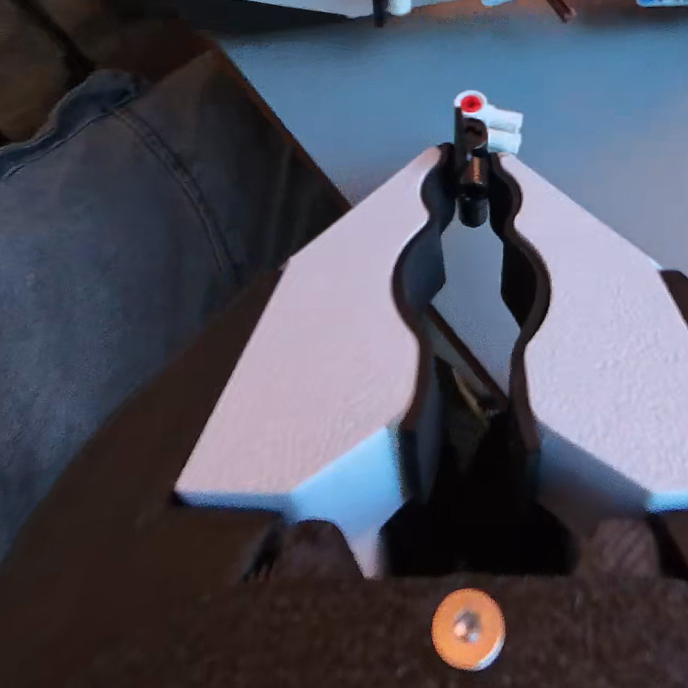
Pixel column 412, row 103 — depth?
A. 81 cm
B. 18 cm
C. 49 cm
D. 29 cm
=> B
Depth estimate for pixel column 291, row 666, please.
A. 4 cm
B. 6 cm
=> B
camera to pixel column 538, row 35 longer than camera to pixel column 256, row 98?
A. No
B. Yes
=> A
Of pixel column 607, row 430 and pixel column 396, row 9, which sits deeper in the scene?
A. pixel column 607, row 430
B. pixel column 396, row 9
=> B
What distance is pixel column 183, row 471 from the camera at?
A. 30 cm
B. 15 cm
C. 8 cm
=> C
